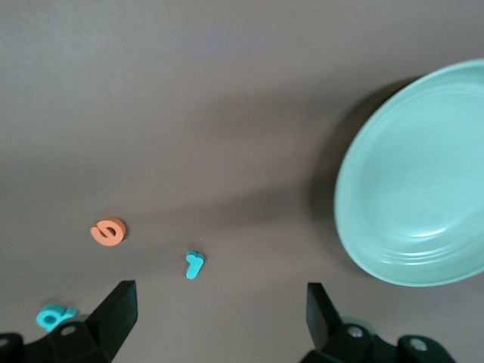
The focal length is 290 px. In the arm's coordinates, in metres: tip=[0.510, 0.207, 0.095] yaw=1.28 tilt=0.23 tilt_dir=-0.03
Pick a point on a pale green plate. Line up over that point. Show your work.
Pale green plate: pixel (409, 198)
Going straight down, the gripper lands at: (223, 212)
Error right in the picture ≈ 0.169 m
Error up in the picture ≈ 0.008 m
Picture right, in the arm's axes = (cos(yaw), sin(yaw)) = (cos(1.28), sin(1.28)) = (0.287, 0.958)
Picture up, in the arm's axes = (-sin(yaw), cos(yaw)) = (-0.958, 0.287)
Move = error right × picture right + error up × picture up = 0.169 × (0.287, 0.958) + 0.008 × (-0.958, 0.287) = (0.041, 0.164) m
Goal = tip + move = (0.510, 0.207) + (0.041, 0.164) = (0.551, 0.371) m
Distance to move = √(0.041² + 0.164²) = 0.169 m
Lined up before moving (within 0.02 m)? 0.169 ≥ 0.02, so no
